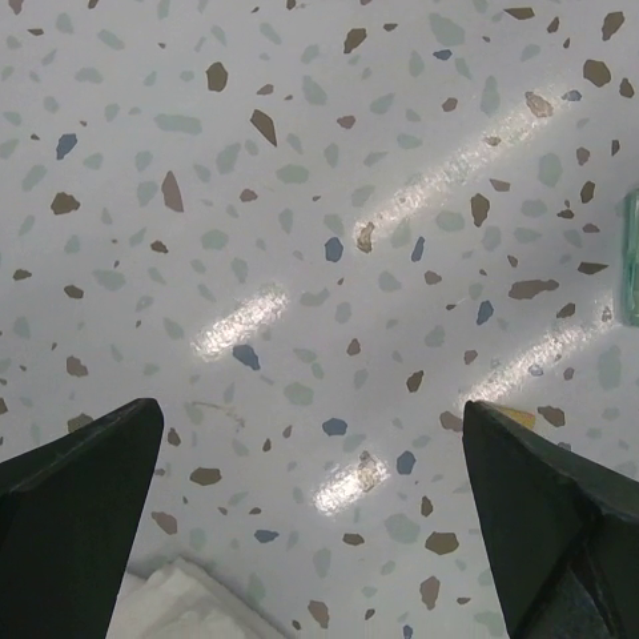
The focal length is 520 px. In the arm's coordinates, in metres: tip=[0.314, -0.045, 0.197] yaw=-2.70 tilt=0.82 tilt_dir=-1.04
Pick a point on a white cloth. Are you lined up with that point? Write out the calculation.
White cloth: at (180, 605)
Going straight down, the gripper lands at: (348, 355)
Error right in the image ≈ -0.103 m
Error up in the image ≈ -0.157 m
Image right, in the arm's axes = (cos(yaw), sin(yaw)) = (cos(-2.70), sin(-2.70)) = (-0.904, -0.427)
Image up, in the arm's axes = (-sin(yaw), cos(yaw)) = (0.427, -0.904)
Move = error right × image right + error up × image up = -0.103 × (-0.904, -0.427) + (-0.157) × (0.427, -0.904) = (0.026, 0.186) m
New position = tip + move = (0.314, -0.045) + (0.026, 0.186) = (0.340, 0.141) m
Distance to move = √(0.026² + 0.186²) = 0.188 m
Lined up (within 0.02 m)? 0.188 ≥ 0.02, so no
